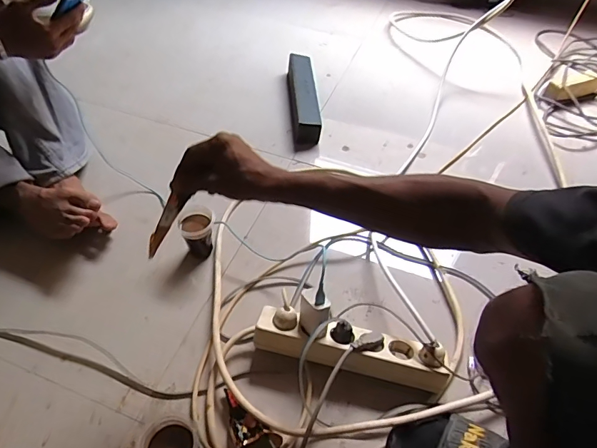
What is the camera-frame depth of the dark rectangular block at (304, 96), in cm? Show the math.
Opposite edges: (297, 54), (307, 150)
Physical size across the line of sight: about 24.7 cm
Apparent size = sqrt((307 - 297)^2 + (150 - 54)^2) = 97 px
Focal length: about 430 px
Depth = focal length * physical size / apparent size = 430 * 24.7 / 97 = 109.5 cm
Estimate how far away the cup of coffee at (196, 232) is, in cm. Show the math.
Opposite edges: (199, 205), (197, 258)
Physical size across the line of sight: about 9.6 cm
Apparent size = sqrt((199 - 197)^2 + (258 - 205)^2) = 53 px
Depth = focal length * physical size / apparent size = 430 * 9.6 / 53 = 77.9 cm
